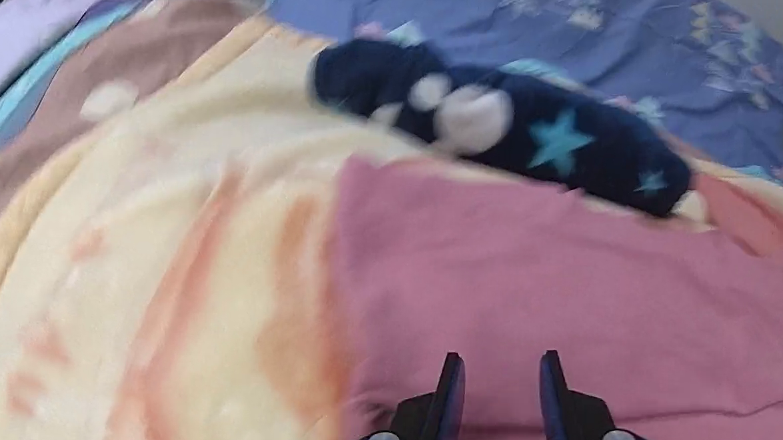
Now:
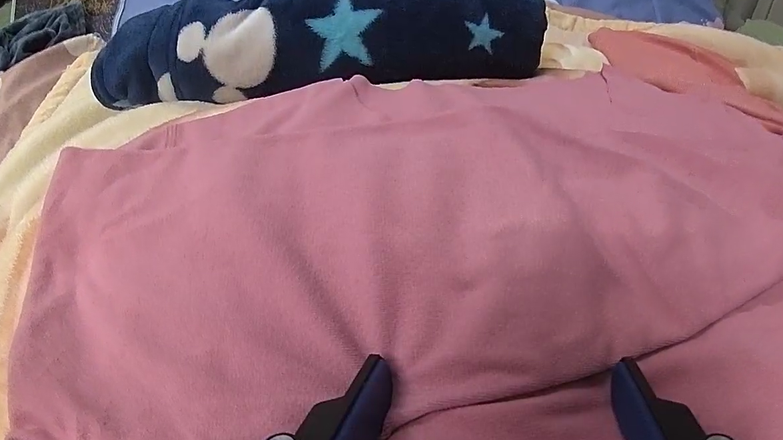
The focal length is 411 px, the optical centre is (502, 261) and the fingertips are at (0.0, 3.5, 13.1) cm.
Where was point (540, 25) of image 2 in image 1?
[689, 188]
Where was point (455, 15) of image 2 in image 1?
[641, 163]
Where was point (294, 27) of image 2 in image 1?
[525, 124]
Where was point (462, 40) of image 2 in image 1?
[638, 182]
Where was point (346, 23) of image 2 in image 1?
[564, 137]
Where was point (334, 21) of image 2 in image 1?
[555, 132]
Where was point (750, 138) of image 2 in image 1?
out of view
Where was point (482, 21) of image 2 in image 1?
[657, 173]
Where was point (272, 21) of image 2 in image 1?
[512, 113]
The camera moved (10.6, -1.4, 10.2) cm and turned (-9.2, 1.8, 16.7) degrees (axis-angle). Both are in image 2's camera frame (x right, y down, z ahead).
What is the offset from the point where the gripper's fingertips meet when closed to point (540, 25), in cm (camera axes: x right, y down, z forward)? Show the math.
In image 1: (689, 188)
Lens distortion: too large to triangulate
Depth by eye ≈ 25.3 cm
Right of the camera ≈ 2.6 cm
Down from the camera ≈ -16.5 cm
From the fingertips = (right, down, depth) − fingertips = (2.6, -16.5, 25.3) − (0.0, 3.5, 13.1) = (2.6, -20.0, 12.2) cm
Between the fingers? no
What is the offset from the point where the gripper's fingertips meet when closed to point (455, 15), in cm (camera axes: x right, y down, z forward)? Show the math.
In image 1: (641, 163)
Lens distortion: too large to triangulate
Depth by eye ≈ 23.6 cm
Right of the camera ≈ -3.1 cm
Down from the camera ≈ -16.4 cm
From the fingertips = (right, down, depth) − fingertips = (-3.1, -16.4, 23.6) − (0.0, 3.5, 13.1) = (-3.1, -19.9, 10.5) cm
Between the fingers? no
